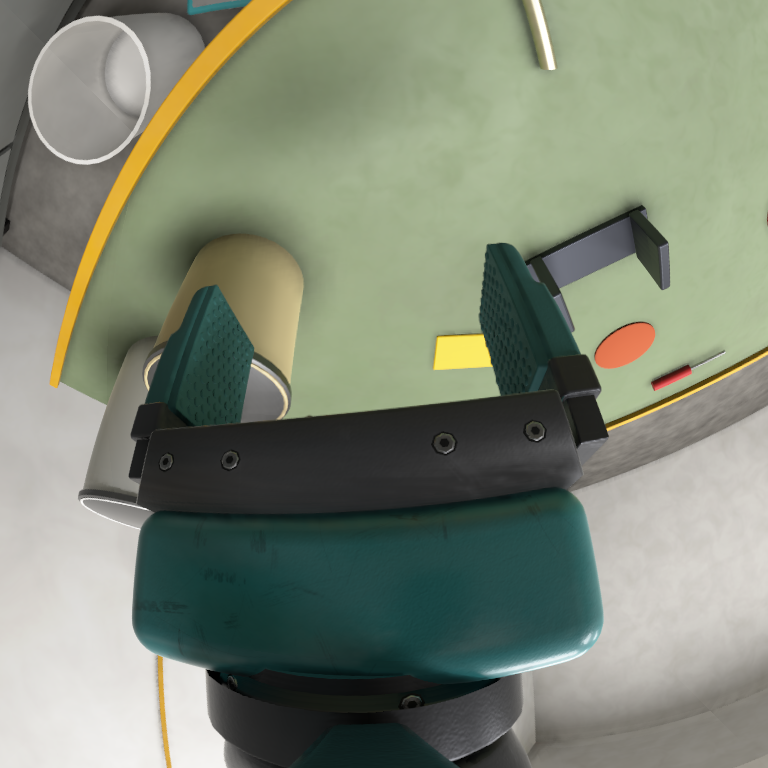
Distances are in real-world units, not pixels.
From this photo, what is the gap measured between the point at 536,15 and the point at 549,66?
3.7cm

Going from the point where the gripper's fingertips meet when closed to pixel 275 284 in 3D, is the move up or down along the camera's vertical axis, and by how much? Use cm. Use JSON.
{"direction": "up", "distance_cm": 4.4}

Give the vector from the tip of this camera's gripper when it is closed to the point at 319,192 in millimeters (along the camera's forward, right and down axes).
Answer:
(110, -38, -113)

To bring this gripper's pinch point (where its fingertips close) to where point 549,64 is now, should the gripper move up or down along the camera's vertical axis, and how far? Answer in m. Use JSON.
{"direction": "up", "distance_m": 0.173}

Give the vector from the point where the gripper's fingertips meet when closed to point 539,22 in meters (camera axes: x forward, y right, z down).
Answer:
(-0.010, 0.105, -0.188)

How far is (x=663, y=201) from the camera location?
0.226 m

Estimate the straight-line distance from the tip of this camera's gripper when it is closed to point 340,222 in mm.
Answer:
168

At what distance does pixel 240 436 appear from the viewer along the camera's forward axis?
0.229ft

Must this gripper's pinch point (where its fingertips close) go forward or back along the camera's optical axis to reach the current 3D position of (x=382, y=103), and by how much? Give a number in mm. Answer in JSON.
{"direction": "forward", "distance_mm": 55}

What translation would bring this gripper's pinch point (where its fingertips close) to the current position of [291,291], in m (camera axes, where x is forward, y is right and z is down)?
(0.144, -0.063, -0.043)

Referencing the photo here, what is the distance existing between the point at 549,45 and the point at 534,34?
0.038ft

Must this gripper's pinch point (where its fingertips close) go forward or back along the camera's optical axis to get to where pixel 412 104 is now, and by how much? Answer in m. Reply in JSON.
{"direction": "forward", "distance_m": 0.056}

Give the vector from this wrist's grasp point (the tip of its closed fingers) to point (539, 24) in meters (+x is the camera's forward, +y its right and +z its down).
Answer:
(-0.008, 0.106, -0.188)

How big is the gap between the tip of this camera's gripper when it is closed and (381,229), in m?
0.171

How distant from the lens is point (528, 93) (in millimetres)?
170

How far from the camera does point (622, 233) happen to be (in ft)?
0.837

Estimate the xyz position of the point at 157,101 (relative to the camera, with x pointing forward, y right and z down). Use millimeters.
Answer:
(498, -513, -639)

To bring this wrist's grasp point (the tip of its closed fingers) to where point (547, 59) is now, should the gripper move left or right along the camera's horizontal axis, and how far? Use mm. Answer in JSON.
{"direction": "right", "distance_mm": 115}

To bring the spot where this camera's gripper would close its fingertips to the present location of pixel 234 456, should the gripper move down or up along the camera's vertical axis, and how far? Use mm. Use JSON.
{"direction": "down", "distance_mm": 46}
